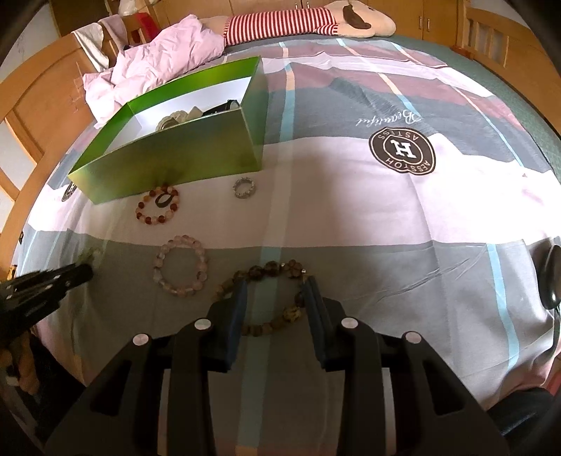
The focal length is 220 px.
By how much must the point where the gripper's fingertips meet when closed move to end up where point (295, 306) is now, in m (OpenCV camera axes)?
(0.011, 0.015, 0.007)

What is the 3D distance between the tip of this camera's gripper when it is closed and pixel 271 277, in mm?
22

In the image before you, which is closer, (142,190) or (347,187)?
(347,187)

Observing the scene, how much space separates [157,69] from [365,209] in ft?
2.428

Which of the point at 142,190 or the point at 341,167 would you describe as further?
the point at 142,190

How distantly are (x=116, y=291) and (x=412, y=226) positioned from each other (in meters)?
0.275

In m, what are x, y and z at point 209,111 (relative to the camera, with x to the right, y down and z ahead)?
(-0.094, -0.162, 0.258)

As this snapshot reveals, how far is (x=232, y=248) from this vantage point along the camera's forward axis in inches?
6.62

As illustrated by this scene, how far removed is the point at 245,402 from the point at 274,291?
0.271 feet

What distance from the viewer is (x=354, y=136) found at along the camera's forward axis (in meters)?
0.216

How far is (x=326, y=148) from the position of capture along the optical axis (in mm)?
211

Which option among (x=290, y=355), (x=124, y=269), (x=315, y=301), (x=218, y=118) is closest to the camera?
(x=315, y=301)

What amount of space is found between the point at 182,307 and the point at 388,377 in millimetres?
154

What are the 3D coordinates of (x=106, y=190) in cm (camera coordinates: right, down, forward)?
(-22.8, -5.0, 21.8)

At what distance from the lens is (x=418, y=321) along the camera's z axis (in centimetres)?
11.3

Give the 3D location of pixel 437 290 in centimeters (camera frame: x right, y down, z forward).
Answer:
(11.5, 4.5, 11.9)

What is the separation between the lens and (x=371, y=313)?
0.408 ft

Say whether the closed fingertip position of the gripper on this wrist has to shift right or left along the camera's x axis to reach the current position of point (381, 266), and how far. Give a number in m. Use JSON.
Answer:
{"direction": "right", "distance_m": 0.072}

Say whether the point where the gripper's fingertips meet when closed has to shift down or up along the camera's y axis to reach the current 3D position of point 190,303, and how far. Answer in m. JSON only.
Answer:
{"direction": "down", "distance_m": 0.021}

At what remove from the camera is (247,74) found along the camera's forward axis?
0.277 metres

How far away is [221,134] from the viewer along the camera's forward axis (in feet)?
0.550

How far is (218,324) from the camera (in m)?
0.077

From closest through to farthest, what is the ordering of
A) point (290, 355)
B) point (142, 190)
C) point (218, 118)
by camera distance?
point (290, 355)
point (218, 118)
point (142, 190)

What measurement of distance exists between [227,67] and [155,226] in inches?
10.38

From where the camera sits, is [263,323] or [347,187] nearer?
[263,323]

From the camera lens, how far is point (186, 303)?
0.148 meters
